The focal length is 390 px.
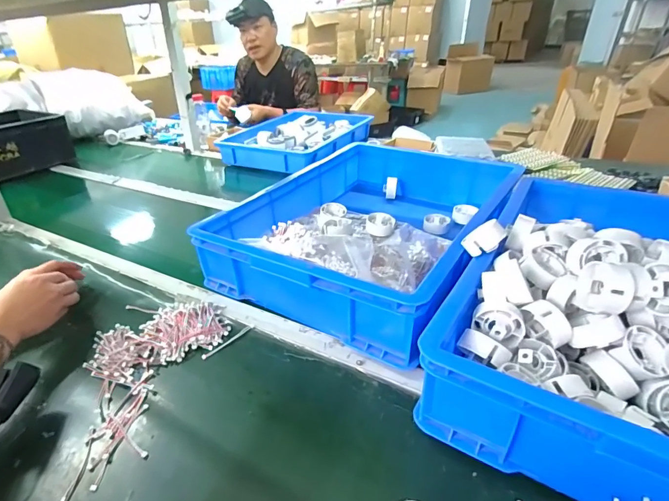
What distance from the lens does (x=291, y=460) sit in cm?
43.2

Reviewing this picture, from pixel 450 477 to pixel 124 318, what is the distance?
0.534m

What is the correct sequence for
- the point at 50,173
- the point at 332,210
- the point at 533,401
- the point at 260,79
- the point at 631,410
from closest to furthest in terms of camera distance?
1. the point at 533,401
2. the point at 631,410
3. the point at 332,210
4. the point at 50,173
5. the point at 260,79

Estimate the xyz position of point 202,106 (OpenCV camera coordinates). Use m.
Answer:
(-0.527, -0.572, 1.484)

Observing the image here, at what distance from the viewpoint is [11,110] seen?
58.78 inches

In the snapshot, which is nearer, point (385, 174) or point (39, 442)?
point (39, 442)

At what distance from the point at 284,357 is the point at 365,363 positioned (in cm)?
11.5

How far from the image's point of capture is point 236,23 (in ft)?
5.506

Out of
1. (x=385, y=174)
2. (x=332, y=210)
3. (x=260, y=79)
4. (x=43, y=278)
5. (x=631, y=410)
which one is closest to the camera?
(x=631, y=410)

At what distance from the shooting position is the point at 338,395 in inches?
19.44

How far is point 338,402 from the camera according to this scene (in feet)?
1.596

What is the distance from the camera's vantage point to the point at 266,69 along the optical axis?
192.5cm

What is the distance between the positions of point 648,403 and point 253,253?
497 millimetres

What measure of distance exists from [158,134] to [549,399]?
5.961 feet

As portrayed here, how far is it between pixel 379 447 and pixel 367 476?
0.116 ft

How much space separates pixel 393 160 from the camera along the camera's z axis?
3.382 feet

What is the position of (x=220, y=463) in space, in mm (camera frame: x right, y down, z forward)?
(-131, 243, 428)

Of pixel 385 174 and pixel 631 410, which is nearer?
pixel 631 410

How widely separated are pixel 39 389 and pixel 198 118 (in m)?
1.190

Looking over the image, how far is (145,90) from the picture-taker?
7.475 feet

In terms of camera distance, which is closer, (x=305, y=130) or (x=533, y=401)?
(x=533, y=401)

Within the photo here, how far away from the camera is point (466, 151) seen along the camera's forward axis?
52.36 inches

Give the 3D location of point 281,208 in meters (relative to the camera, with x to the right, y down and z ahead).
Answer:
(-0.115, -0.091, 0.822)
